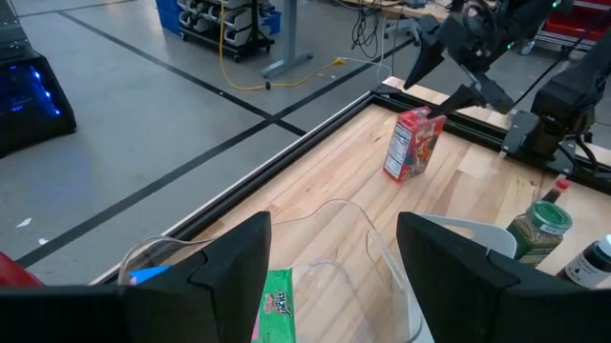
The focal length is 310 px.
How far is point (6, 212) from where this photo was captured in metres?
1.472

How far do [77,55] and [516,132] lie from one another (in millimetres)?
3510

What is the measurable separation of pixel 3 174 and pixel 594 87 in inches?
95.20

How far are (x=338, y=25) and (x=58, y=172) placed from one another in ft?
11.649

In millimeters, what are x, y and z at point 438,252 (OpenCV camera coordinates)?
(33, 20, 79)

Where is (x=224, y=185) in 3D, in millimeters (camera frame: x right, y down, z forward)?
(-461, 62, 1713)

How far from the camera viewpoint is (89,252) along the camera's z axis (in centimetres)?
134.6

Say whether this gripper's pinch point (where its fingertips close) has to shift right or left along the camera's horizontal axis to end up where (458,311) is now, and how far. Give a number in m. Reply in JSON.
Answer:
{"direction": "right", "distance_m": 0.025}

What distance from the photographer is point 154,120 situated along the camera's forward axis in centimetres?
214.6

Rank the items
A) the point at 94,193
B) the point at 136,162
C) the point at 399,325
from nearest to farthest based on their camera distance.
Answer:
the point at 399,325, the point at 94,193, the point at 136,162

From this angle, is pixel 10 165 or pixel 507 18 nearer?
pixel 507 18

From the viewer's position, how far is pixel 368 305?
1.256ft

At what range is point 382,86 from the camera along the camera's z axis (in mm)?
802

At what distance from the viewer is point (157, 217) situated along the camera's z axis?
59.60 inches

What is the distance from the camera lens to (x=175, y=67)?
2.806m

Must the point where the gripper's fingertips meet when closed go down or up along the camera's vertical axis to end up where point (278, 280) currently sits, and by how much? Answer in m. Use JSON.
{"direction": "down", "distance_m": 0.071}

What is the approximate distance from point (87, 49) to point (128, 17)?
1.017m

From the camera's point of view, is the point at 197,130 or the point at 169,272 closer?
the point at 169,272

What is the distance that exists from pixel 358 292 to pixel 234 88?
8.028 ft

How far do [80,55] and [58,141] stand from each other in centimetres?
140.6

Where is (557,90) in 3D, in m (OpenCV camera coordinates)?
(0.438, -0.148, 0.538)

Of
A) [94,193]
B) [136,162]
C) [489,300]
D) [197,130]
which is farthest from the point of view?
[197,130]

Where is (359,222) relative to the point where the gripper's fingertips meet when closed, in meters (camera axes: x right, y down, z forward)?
(0.070, 0.056, 0.373)

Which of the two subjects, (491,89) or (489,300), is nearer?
(489,300)

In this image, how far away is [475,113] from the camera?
2.487 ft

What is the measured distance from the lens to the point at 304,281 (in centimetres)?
40.1

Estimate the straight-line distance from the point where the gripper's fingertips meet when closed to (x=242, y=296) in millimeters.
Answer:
44
